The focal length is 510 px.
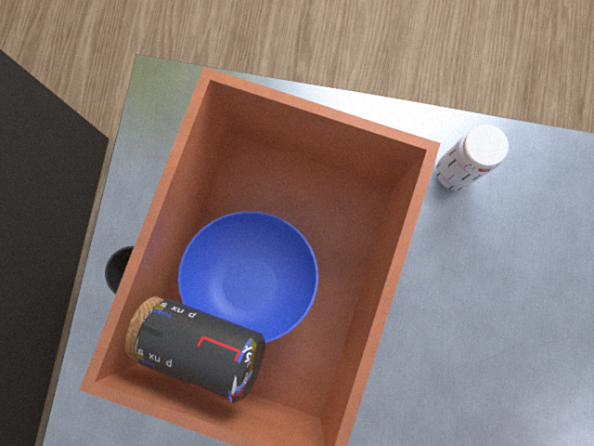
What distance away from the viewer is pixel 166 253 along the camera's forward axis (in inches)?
26.70

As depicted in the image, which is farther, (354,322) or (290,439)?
(354,322)

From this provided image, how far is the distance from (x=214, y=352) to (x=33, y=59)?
1399mm

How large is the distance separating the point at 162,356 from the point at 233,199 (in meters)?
0.31

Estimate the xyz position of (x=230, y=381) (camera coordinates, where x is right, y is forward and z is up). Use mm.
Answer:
(-72, 555, -172)

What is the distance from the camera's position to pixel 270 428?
24.47 inches

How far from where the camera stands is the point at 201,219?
0.81 m

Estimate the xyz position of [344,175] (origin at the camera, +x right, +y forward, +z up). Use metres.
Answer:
(0.077, 0.821, 0.077)

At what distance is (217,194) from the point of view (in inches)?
32.19

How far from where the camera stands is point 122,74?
1.56 m

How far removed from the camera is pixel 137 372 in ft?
2.21

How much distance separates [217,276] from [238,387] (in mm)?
205

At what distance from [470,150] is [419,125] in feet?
0.56

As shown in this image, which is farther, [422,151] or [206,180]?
[206,180]

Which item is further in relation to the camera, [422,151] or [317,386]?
[317,386]

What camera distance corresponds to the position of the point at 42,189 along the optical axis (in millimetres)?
1214

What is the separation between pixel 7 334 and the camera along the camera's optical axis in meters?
1.18

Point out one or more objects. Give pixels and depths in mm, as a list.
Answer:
- jar (196, 347): 568 mm
